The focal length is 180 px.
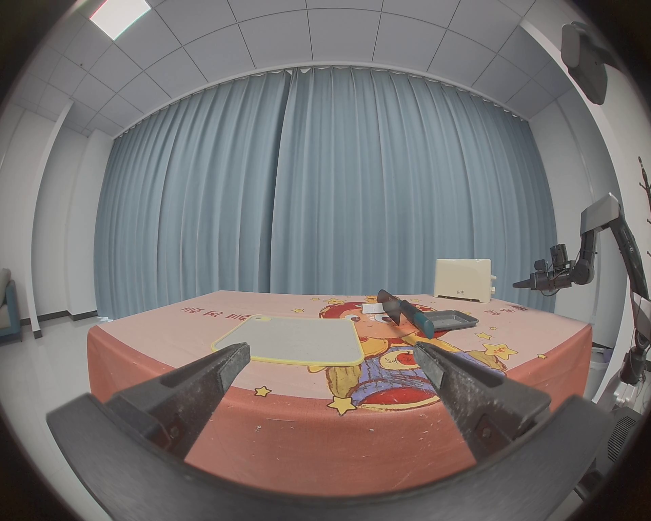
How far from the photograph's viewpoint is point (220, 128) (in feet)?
4.09

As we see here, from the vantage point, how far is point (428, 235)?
4.033ft

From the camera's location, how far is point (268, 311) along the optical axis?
486 millimetres

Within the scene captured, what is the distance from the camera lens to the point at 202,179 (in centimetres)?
124.9

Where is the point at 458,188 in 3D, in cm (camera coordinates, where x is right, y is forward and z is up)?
(110.7, 120.3, 59.0)

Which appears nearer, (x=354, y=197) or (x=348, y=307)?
(x=348, y=307)

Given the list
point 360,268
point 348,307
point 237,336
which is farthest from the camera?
point 360,268

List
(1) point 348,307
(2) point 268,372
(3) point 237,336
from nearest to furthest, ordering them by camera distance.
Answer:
(2) point 268,372, (3) point 237,336, (1) point 348,307

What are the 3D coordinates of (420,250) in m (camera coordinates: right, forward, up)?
(0.693, 1.209, 0.066)

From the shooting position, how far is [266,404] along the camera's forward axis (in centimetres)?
14.9

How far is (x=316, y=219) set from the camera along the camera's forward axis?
4.134ft

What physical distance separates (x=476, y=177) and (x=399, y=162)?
77.6 cm

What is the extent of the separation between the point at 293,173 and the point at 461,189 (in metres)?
1.38

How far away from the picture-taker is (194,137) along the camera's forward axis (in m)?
1.26

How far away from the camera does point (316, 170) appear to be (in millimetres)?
1238

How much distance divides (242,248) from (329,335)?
1110 mm

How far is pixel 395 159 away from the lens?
121.6cm

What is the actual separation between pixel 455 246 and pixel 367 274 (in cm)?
76.0

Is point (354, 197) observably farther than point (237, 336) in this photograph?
Yes

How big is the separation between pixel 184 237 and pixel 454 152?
2.46m

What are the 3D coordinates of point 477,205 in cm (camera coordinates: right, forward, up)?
(130.1, 119.5, 46.5)

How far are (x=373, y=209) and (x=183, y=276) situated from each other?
1.64 meters
